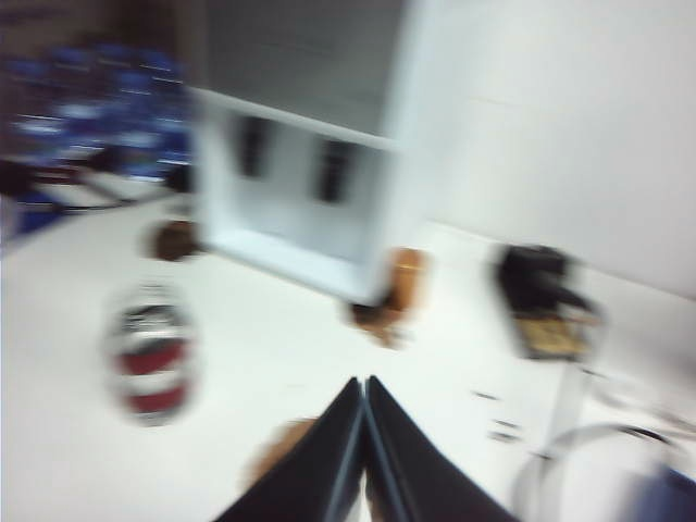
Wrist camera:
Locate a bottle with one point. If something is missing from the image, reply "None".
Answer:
[152, 353]
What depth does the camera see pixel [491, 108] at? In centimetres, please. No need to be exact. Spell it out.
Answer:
seventy centimetres
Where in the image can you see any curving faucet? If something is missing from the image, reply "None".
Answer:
None
